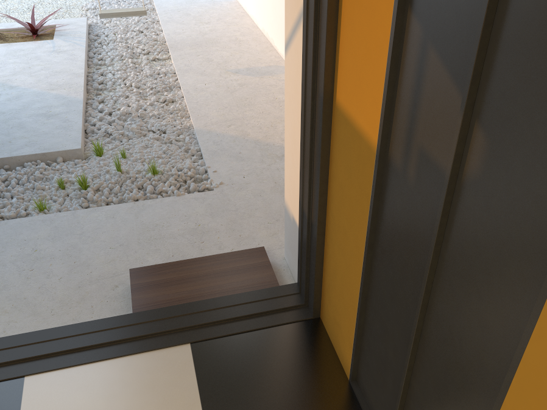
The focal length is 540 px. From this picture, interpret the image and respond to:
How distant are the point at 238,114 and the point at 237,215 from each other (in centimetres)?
145

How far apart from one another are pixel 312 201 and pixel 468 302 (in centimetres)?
99

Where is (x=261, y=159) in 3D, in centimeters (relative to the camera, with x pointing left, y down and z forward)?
(9, -32, 386)

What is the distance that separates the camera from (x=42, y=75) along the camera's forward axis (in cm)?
507

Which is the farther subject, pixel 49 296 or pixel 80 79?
pixel 80 79

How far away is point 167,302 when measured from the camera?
2.52m

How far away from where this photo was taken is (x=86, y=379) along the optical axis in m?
2.12

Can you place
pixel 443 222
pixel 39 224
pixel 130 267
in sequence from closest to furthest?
1. pixel 443 222
2. pixel 130 267
3. pixel 39 224

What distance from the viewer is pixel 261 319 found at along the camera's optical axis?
237 cm

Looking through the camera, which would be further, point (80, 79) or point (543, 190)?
point (80, 79)

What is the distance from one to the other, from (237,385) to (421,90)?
136 centimetres

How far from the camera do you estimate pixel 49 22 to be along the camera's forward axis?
21.1 feet

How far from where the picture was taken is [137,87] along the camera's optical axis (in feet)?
16.7

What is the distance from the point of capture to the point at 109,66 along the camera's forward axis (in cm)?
558

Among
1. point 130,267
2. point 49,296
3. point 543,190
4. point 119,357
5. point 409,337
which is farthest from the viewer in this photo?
point 130,267

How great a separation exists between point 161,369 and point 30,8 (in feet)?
22.0

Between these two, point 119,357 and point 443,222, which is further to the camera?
point 119,357

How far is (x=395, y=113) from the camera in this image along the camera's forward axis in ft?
4.67

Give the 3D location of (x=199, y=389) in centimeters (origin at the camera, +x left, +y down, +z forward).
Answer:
(29, 72, 207)

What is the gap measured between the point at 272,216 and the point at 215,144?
1030 millimetres

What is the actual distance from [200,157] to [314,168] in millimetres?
2088

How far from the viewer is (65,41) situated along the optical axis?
5.86 metres

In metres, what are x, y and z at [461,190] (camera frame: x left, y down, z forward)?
(-0.40, -0.03, 1.15)
